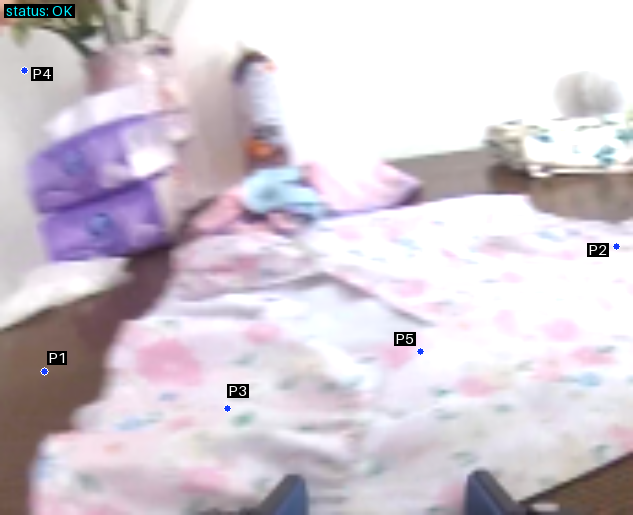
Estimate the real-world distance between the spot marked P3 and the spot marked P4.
71.6 cm
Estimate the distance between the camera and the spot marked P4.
65.5 cm
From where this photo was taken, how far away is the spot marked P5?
21.5 cm
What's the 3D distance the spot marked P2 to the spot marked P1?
42.5 cm
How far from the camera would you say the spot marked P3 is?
20.0 cm
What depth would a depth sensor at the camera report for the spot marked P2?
34.1 cm
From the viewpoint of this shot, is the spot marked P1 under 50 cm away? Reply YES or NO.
YES
